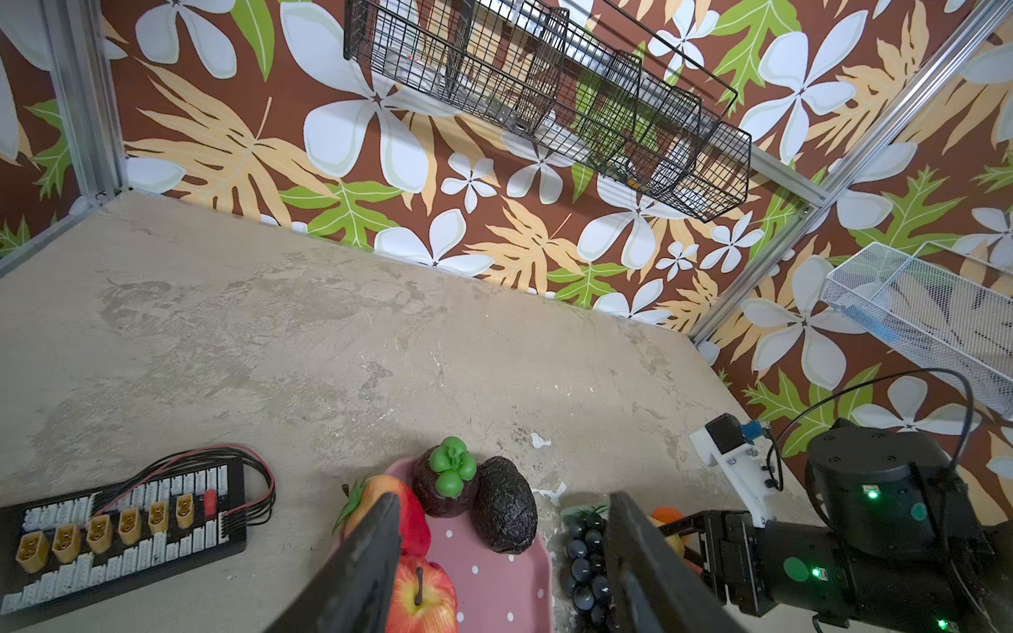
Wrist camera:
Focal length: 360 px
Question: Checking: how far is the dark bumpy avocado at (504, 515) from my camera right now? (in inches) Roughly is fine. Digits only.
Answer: 12

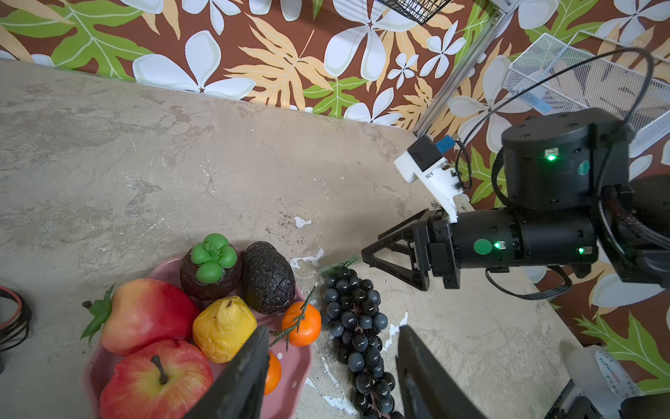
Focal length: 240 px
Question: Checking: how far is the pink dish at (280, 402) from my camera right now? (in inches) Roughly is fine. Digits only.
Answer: 9

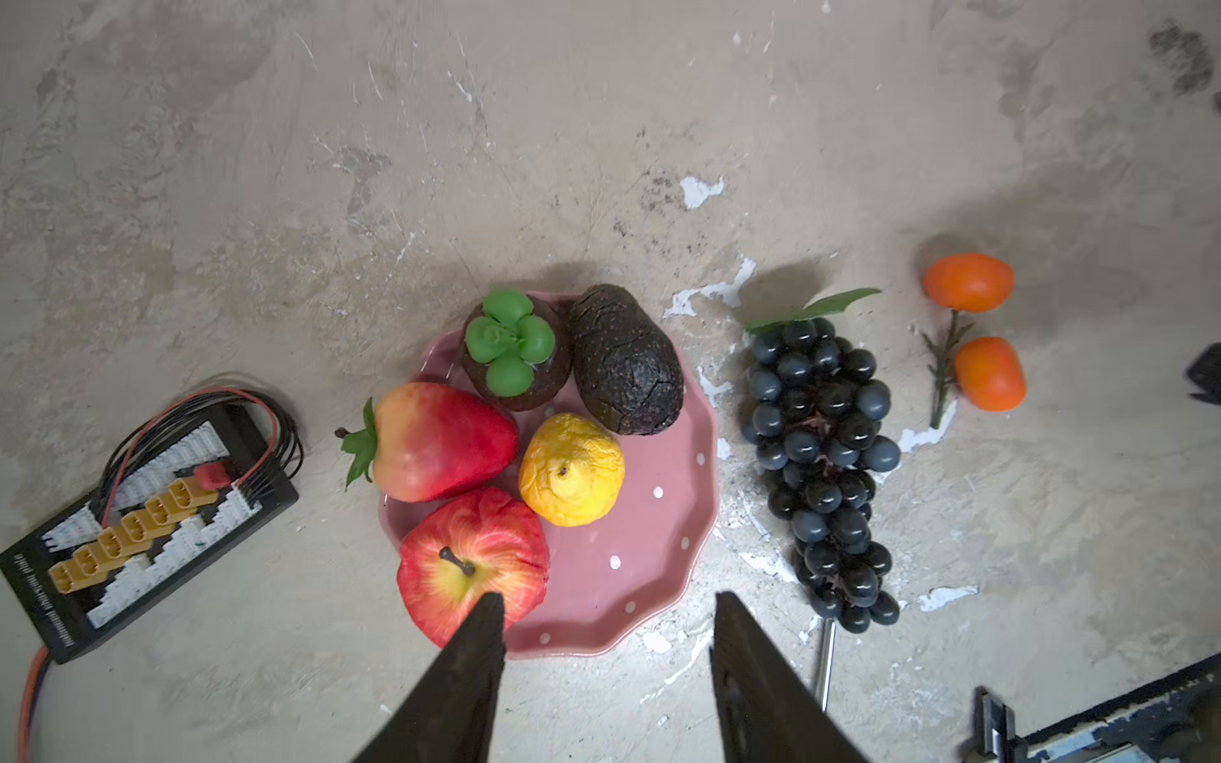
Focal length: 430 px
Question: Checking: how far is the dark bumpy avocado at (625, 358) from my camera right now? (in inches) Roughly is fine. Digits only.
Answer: 8

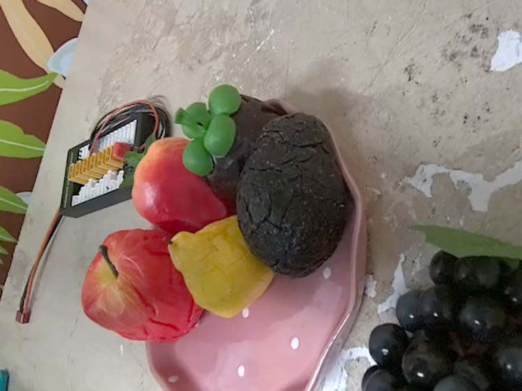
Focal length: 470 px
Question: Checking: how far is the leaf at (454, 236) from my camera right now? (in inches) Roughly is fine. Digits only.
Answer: 8

